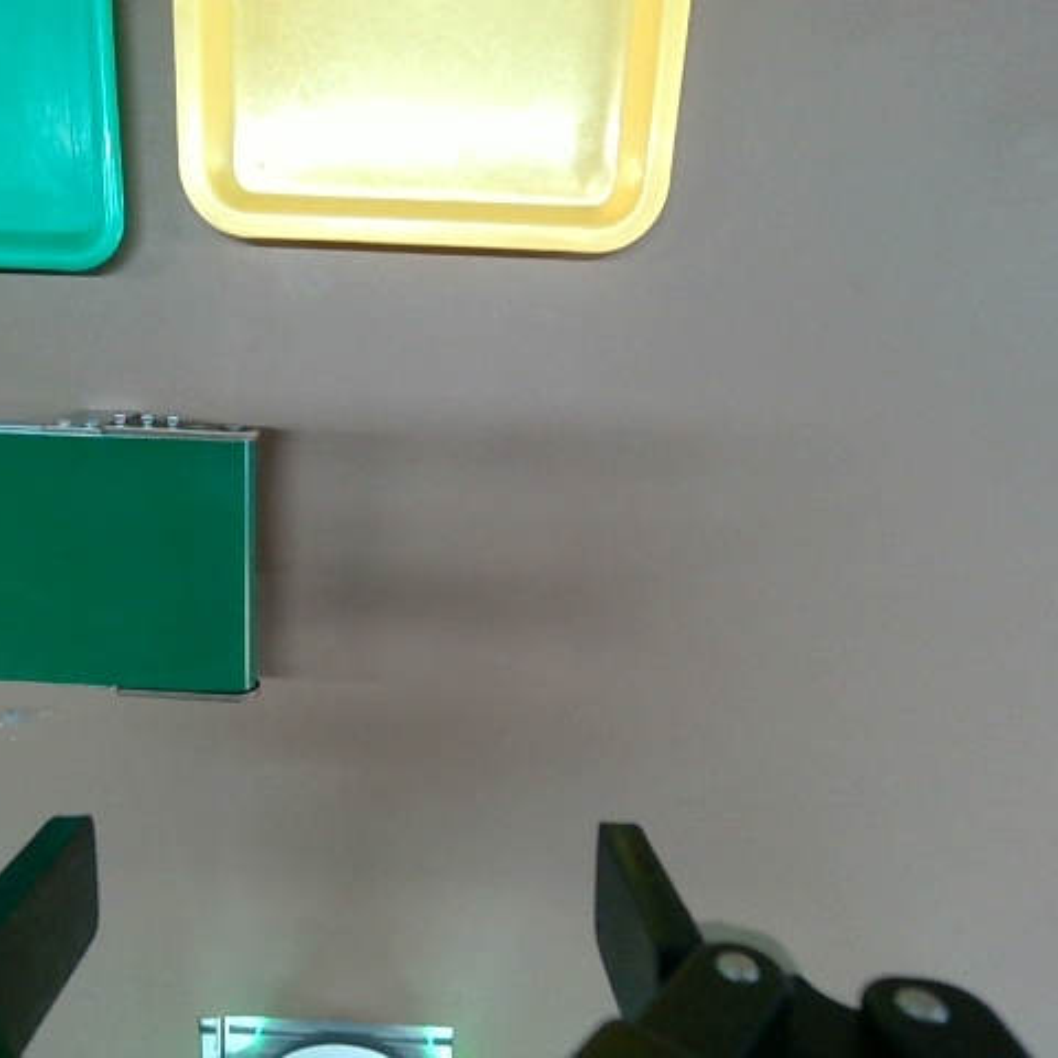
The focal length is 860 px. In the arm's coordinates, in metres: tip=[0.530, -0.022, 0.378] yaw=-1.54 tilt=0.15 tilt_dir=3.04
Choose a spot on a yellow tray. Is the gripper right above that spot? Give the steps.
Yellow tray: pixel (408, 122)
Where the gripper would land: (399, 471)
Error right in the picture ~ 0.007 m
Error up in the picture ~ 0.200 m
Picture right, in the arm's axes = (cos(yaw), sin(yaw)) = (cos(-1.54), sin(-1.54)) = (0.031, -1.000)
Picture up, in the arm's axes = (-sin(yaw), cos(yaw)) = (1.000, 0.031)
Move = error right * picture right + error up * picture up = 0.007 * (0.031, -1.000) + 0.200 * (1.000, 0.031) = (0.200, -0.001) m
Goal = tip + move = (0.530, -0.022) + (0.200, -0.001) = (0.730, -0.023) m
Length of the move = sqrt(0.200**2 + (-0.001)**2) = 0.200 m
Lined up (within 0.02 m)? 0.200 >= 0.02, so no
